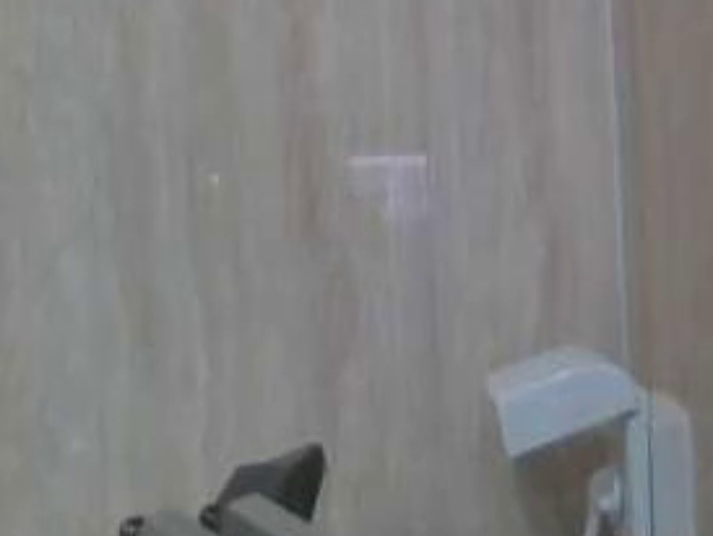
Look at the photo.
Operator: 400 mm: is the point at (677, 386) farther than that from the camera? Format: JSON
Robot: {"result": true}
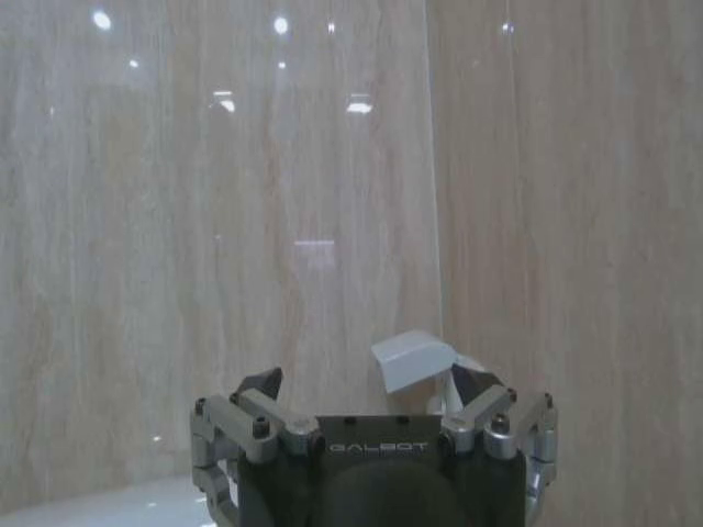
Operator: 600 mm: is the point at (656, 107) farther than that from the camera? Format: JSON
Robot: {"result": false}
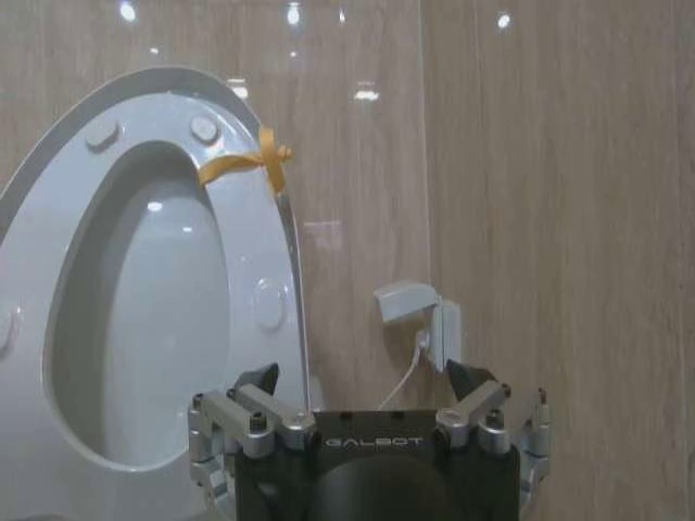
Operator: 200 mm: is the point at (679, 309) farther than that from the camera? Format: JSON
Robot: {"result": true}
